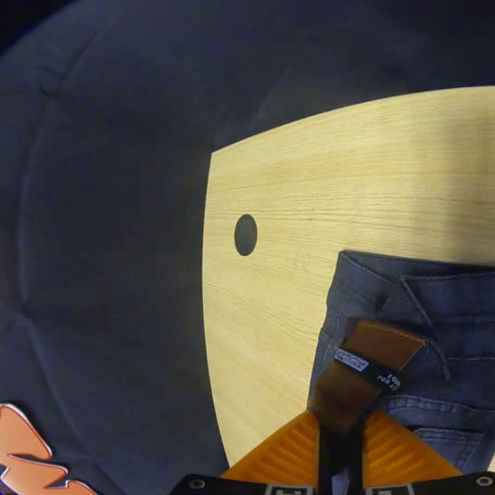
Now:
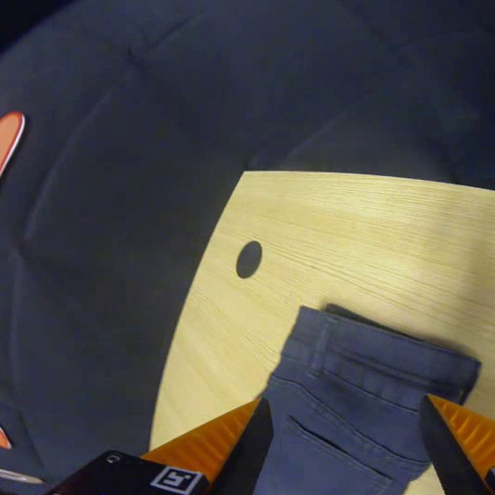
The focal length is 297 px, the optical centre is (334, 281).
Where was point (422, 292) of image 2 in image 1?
[431, 208]
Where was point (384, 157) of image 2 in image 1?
[346, 98]
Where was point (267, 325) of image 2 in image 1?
[287, 295]
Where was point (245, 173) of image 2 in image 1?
[213, 154]
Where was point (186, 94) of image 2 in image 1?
[121, 101]
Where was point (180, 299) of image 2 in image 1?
[196, 298]
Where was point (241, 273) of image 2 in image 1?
[243, 251]
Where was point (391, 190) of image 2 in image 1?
[361, 117]
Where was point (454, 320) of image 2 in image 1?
[477, 229]
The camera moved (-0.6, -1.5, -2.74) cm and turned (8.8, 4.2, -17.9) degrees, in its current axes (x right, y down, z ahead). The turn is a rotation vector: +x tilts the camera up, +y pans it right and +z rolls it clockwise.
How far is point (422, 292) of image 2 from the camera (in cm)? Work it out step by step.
Match in image 1: (431, 208)
Lens distortion: too large to triangulate
Estimated depth: about 23.7 cm
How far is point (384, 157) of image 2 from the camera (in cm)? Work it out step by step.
Match in image 1: (346, 98)
Lens distortion: too large to triangulate
Estimated depth: about 61.7 cm
